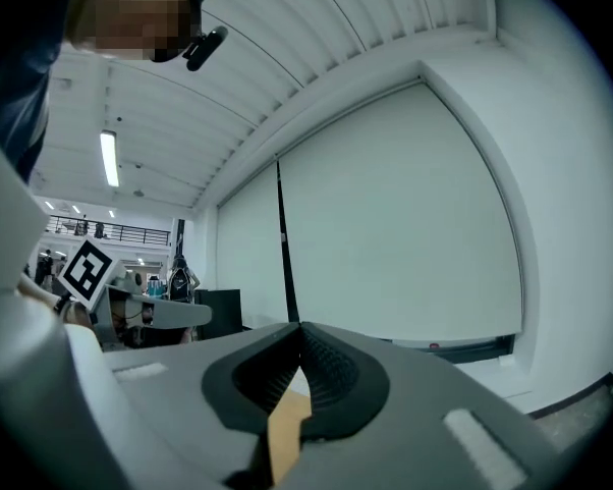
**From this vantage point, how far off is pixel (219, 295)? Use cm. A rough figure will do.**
About 113 centimetres.

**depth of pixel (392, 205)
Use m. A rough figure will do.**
I'd say 0.95 metres.

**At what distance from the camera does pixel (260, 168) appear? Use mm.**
Estimated at 1933 millimetres.

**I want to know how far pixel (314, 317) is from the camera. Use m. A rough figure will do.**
The camera is 1.28 metres from pixel (314, 317).

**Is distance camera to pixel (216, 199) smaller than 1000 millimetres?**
no

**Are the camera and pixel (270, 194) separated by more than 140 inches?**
no

